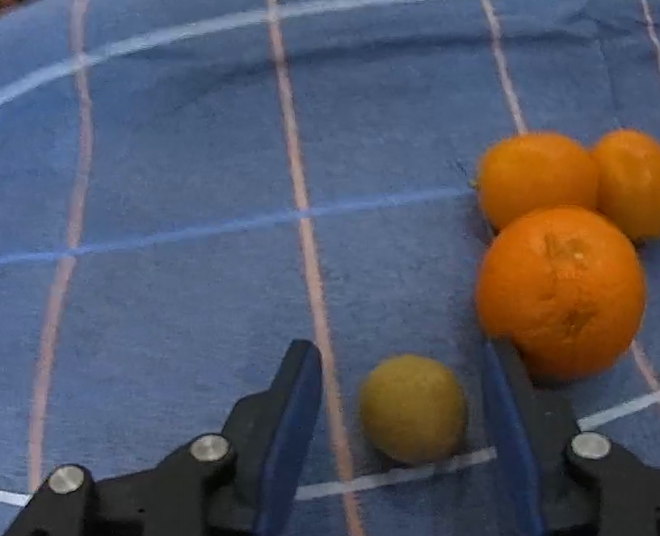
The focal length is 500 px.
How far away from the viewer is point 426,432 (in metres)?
0.102

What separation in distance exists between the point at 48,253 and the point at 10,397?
5.9cm

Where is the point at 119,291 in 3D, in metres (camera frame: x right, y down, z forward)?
(-0.070, 0.009, 0.155)

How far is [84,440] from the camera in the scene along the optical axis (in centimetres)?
12.4

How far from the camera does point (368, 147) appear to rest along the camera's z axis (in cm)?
18.1

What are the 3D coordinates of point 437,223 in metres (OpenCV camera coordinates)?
(0.036, -0.015, 0.162)

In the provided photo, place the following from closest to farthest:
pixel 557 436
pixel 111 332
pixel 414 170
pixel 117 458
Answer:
pixel 557 436 < pixel 117 458 < pixel 111 332 < pixel 414 170

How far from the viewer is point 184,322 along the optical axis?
0.146 m

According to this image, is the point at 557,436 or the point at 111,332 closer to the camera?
the point at 557,436

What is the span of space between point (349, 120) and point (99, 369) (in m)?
0.126

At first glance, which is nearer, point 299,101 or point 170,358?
point 170,358

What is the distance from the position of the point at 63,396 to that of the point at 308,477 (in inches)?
3.07

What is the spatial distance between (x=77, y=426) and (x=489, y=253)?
127mm

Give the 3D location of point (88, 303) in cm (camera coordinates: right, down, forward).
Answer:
(-8.2, 1.3, 15.2)

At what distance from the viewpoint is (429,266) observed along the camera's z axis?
0.500 ft

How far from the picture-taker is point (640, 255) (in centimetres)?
14.6

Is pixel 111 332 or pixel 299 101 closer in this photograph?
pixel 111 332

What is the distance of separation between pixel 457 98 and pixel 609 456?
15.3 cm

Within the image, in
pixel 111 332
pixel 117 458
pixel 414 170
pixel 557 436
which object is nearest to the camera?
pixel 557 436

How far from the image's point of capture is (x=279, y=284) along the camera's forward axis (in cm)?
15.3

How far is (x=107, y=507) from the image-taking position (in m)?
0.066

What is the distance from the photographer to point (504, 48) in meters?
0.183

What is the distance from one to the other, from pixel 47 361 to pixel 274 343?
0.250 ft
